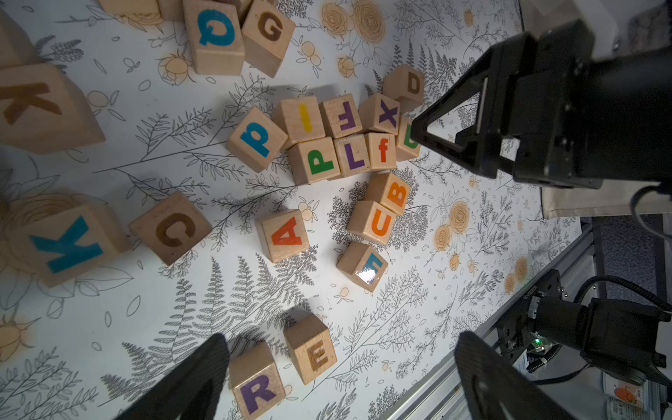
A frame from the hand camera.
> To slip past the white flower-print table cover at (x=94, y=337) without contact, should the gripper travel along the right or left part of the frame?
right
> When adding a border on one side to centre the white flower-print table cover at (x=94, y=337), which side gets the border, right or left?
left
